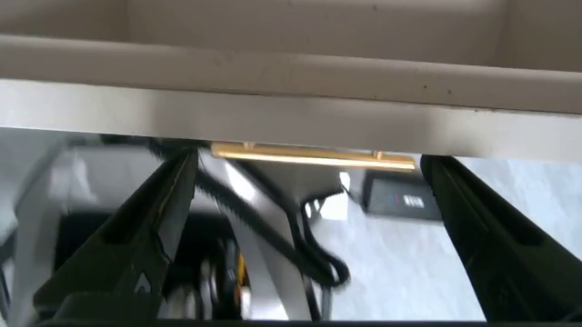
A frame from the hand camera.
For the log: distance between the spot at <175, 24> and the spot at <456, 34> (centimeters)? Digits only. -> 24.6
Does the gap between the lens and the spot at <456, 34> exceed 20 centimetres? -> yes
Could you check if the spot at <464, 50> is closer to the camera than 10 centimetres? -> no
